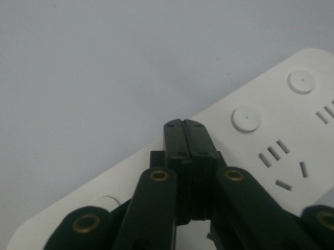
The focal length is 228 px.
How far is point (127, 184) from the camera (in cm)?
10.6
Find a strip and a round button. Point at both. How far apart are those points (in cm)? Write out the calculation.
Strip: at (313, 151), depth ≈ 11.3 cm
Round button: at (246, 119), depth ≈ 11.8 cm
Gap in the image plane ≈ 3.6 cm
Depth gap = 11.8 − 11.3 = 0.5 cm
Distance = √(gap in the image plane² + depth gap²) = √(3.6² + 0.5²) = 3.6 cm
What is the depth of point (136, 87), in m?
0.16
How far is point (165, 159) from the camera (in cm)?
7.8
